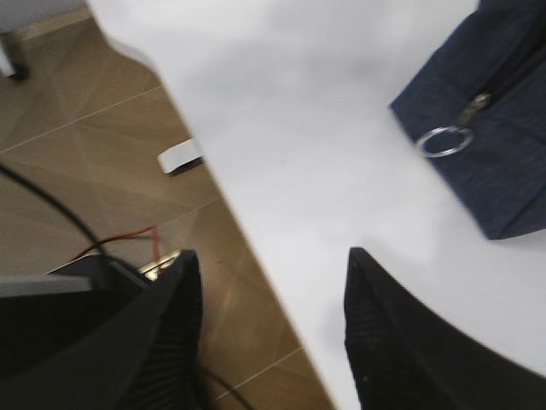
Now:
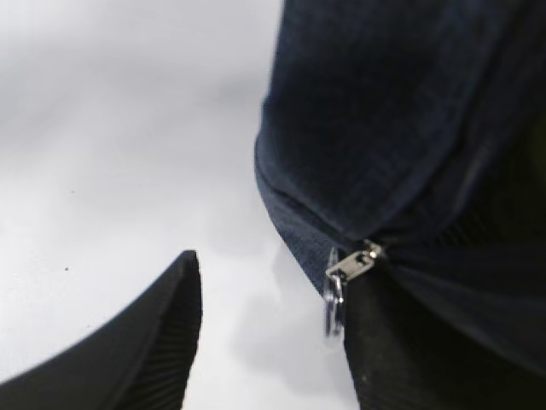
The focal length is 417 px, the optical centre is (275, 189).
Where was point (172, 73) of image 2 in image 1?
[321, 61]
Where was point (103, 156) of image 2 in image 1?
[289, 107]
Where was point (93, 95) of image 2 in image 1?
[276, 74]
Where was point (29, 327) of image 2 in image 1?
[264, 194]
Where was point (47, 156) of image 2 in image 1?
[256, 107]
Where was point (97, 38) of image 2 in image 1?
[273, 41]
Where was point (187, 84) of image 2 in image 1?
[331, 67]
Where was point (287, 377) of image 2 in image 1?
[413, 220]
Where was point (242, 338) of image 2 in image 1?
[385, 201]
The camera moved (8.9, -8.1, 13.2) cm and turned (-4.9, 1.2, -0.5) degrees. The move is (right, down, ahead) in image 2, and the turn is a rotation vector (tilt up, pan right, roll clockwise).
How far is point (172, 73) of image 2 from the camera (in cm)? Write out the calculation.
In image 1: (321, 61)
Lens distortion: small
Corrected for the turn = (321, 61) rotated by (4.9, -1.2, 0.5) degrees = (315, 22)
Shift in x = 315 − 172 = 143 px
Pixels from centre = 315 − 275 = 40 px
Depth = (focal length × move right − pixels from centre × move ahead) / shift = (417 × 8.9 − 40 × 13.2) / 143 = (3711.3 − 528) / 143 = 3183.3 / 143 = 22.3 cm
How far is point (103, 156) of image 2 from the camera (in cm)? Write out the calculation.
In image 1: (289, 107)
Lens distortion: small
Corrected for the turn = (289, 107) rotated by (4.9, -1.2, 0.5) degrees = (281, 69)
Shift in x = 281 − 103 = 178 px
Pixels from centre = 281 − 275 = 6 px
Depth = (focal length × move right − pixels from centre × move ahead) / shift = (417 × 8.9 − 6 × 13.2) / 178 = (3711.3 − 79.2) / 178 = 3632.1 / 178 = 20.4 cm
